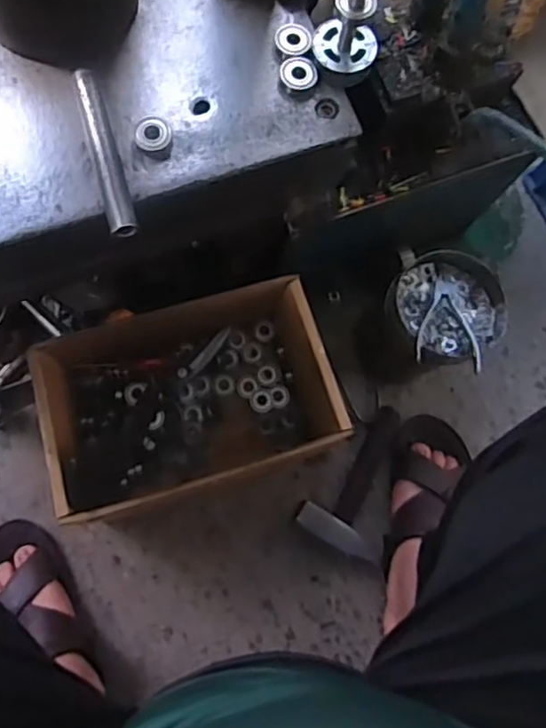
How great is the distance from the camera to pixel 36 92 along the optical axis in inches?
19.03

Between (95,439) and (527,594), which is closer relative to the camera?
(527,594)

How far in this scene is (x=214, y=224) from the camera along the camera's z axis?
646mm

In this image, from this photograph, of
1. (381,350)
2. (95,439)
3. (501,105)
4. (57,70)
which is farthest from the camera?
(381,350)

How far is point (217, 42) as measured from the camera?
51.0 centimetres

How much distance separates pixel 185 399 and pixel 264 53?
0.474 meters

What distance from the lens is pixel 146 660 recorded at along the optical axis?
2.769ft

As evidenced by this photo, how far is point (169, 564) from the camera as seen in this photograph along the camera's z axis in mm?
865

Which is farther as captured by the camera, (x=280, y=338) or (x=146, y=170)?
(x=280, y=338)

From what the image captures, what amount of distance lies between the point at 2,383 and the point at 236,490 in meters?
0.338

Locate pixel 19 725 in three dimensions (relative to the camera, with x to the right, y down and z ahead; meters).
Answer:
(-0.163, 0.227, 0.445)

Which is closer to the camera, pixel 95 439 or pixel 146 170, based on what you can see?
pixel 146 170

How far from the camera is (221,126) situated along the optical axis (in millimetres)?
496

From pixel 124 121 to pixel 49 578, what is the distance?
0.587 metres

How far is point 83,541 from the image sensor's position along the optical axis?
0.859 meters

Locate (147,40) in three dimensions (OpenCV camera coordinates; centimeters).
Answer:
(-10.5, -27.2, 50.1)

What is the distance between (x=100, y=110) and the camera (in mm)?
467

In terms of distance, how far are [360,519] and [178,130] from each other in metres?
0.583

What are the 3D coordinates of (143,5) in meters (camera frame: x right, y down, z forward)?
(-0.111, -0.307, 0.507)

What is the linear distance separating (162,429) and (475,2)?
59.9 centimetres

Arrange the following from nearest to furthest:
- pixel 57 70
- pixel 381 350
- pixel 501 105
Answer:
pixel 57 70, pixel 501 105, pixel 381 350

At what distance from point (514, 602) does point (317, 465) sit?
461 millimetres

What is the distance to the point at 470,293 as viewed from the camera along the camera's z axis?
2.572 feet
